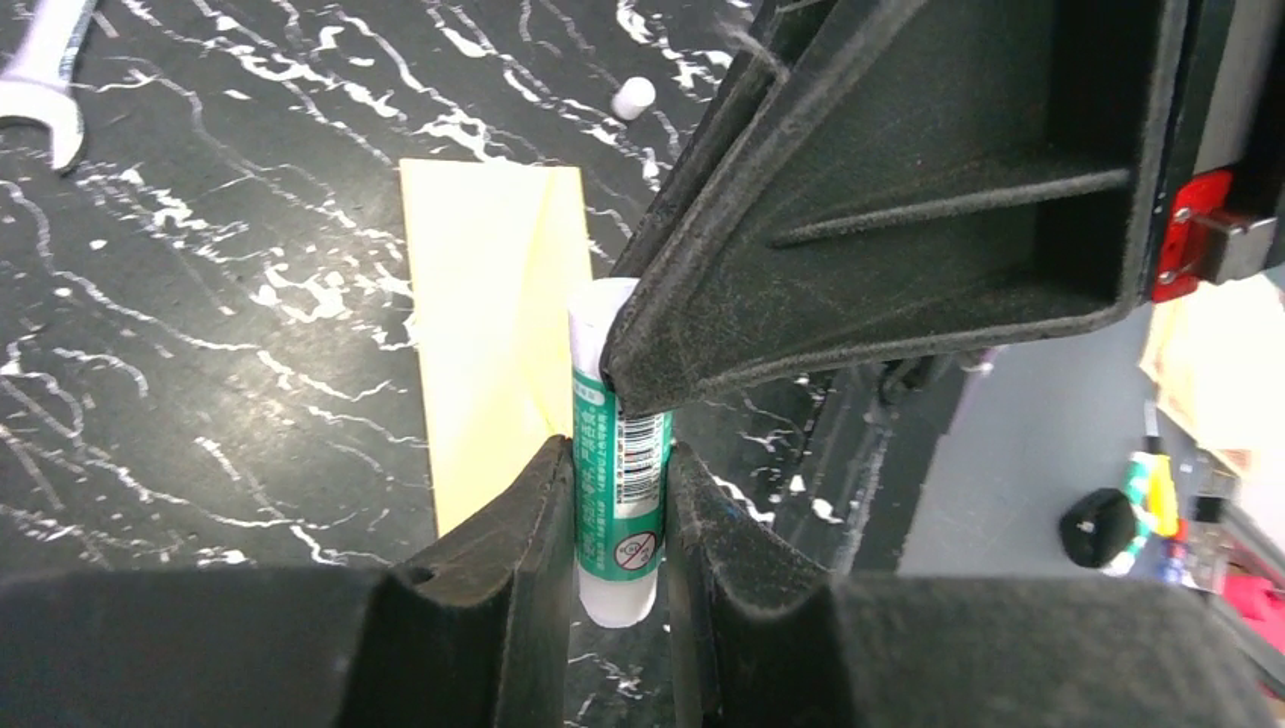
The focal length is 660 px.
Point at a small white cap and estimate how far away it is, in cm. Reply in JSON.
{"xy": [635, 97], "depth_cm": 43.3}
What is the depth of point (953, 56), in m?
0.092
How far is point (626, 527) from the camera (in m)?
0.131
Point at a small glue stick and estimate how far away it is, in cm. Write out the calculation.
Pixel: (622, 443)
Endpoints: (574, 453), (669, 451)
Span in the image = sqrt((669 - 574)^2 + (453 - 451)^2) = 95 px
True span ≈ 1.8 cm
Depth = focal length * true span / span in the image = 660 * 1.8 / 95 = 12.5 cm
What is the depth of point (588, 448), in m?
0.124
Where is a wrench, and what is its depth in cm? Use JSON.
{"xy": [38, 99], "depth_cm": 30.0}
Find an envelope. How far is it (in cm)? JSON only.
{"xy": [497, 238], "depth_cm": 39.2}
